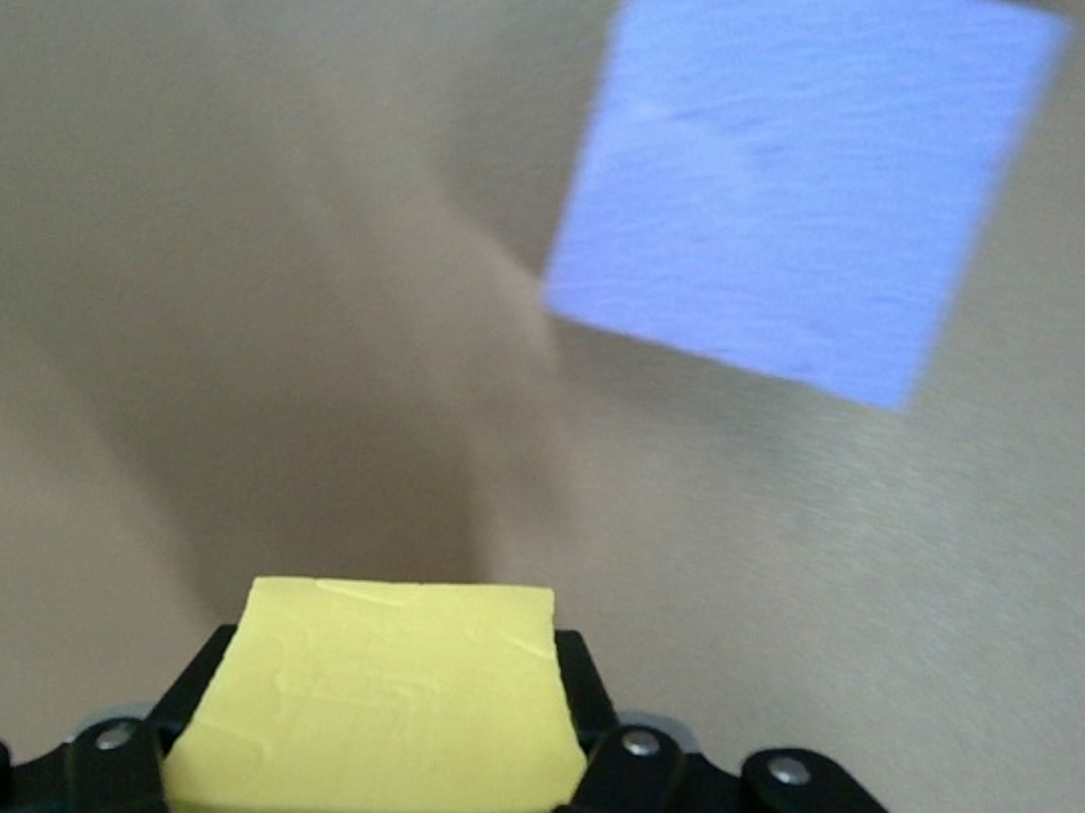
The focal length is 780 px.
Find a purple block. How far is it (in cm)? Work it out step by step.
Position in the image: (804, 157)
Edge pixels: (592, 104), (982, 216)
Size in pixels = √((982 - 592)² + (216 - 104)²) = 406 px
True size ≈ 5.9 cm
Distance = focal length × true size / size in pixels = 780 × 5.9 / 406 = 11.3 cm
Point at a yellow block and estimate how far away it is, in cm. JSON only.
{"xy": [380, 699], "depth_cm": 12.7}
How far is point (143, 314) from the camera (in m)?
0.197
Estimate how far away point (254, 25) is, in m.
0.179
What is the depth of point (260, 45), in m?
0.180
